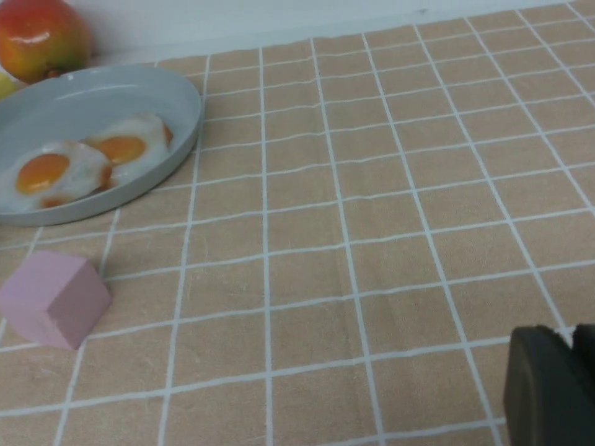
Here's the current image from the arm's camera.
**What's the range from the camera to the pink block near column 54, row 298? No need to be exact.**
27 centimeters

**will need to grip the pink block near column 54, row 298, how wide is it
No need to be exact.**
5 centimeters

